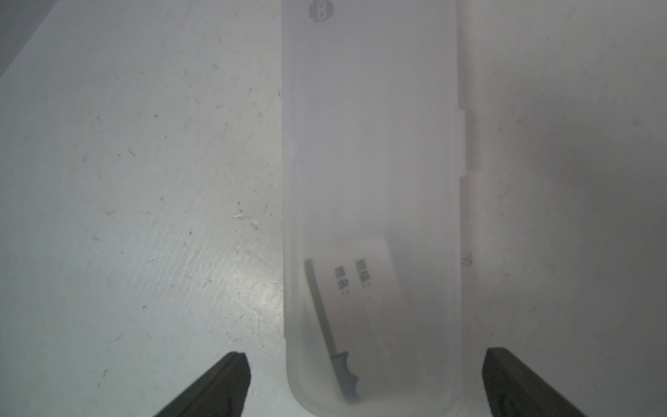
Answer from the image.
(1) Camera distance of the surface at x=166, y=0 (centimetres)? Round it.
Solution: 14
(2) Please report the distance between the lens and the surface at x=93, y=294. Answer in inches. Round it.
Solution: 5
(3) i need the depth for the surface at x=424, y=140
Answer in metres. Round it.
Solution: 0.12
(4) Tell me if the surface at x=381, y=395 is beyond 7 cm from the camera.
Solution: yes
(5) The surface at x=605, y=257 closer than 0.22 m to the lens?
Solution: yes
